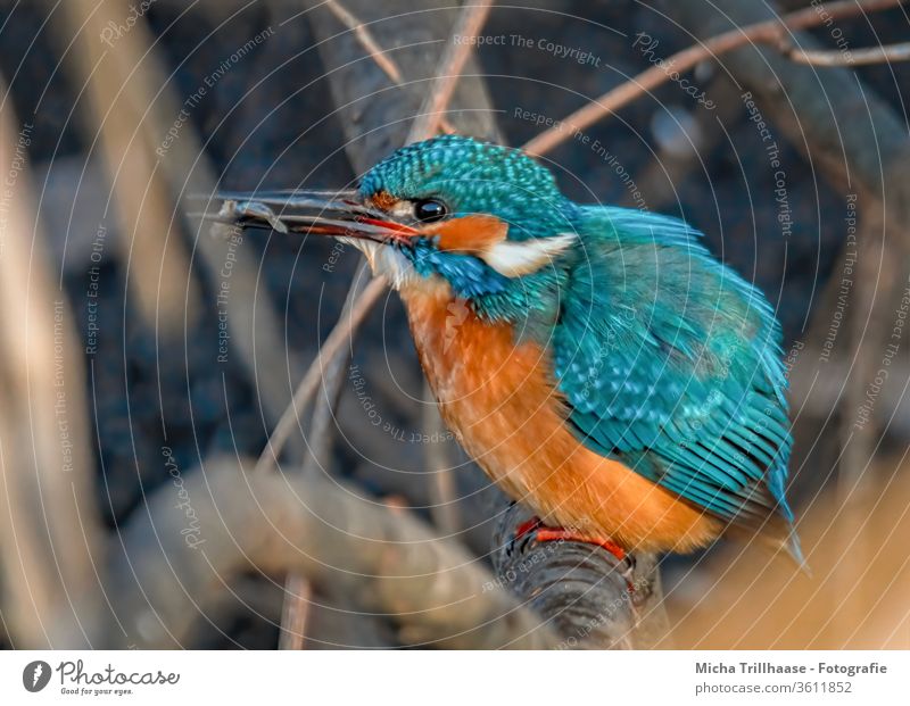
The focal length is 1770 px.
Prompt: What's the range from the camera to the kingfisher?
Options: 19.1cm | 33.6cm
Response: 33.6cm

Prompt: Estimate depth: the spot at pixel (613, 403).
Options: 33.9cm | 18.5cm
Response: 33.9cm

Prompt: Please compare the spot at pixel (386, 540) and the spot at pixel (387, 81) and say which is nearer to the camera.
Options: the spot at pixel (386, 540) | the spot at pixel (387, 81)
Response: the spot at pixel (386, 540)

